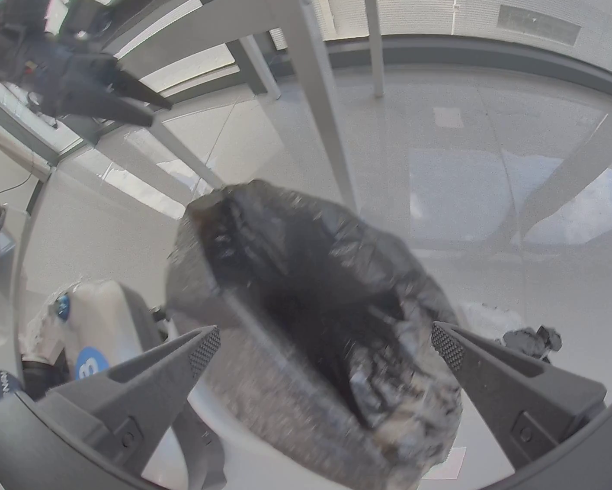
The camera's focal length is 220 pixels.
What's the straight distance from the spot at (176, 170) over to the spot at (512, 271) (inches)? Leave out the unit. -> 35.3
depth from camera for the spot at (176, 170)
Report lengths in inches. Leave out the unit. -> 25.4
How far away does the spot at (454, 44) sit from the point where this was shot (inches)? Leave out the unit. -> 15.9
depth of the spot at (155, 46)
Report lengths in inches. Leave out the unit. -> 5.9
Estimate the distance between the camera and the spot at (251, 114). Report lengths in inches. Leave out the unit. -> 23.5
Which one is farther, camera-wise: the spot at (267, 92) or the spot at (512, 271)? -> spot at (267, 92)
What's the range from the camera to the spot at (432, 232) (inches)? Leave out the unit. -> 13.8
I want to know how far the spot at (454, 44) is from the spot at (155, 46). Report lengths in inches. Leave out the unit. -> 29.4
